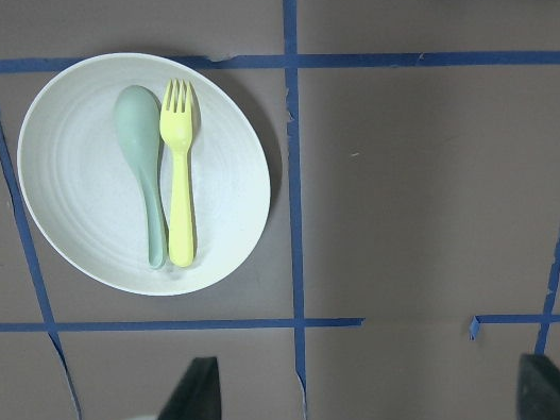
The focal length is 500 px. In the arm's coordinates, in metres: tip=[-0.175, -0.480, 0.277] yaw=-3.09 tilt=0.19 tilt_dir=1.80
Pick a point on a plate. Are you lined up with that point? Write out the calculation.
Plate: pixel (81, 191)
Spot straight below the gripper: (340, 163)
Gap right in the image ≈ -0.219 m
Gap up in the image ≈ -0.019 m
Image right, in the arm's axes = (cos(yaw), sin(yaw)) = (cos(-3.09), sin(-3.09)) = (-0.999, -0.052)
Image up, in the arm's axes = (-sin(yaw), cos(yaw)) = (0.052, -0.999)
Move = gap right × image right + gap up × image up = -0.219 × (-0.999, -0.052) + (-0.019) × (0.052, -0.999) = (0.218, 0.030) m
Goal = tip + move = (-0.175, -0.480) + (0.218, 0.030) = (0.043, -0.450) m
Distance to move = √(0.218² + 0.030²) = 0.220 m
Lined up (within 0.02 m)? 0.220 ≥ 0.02, so no
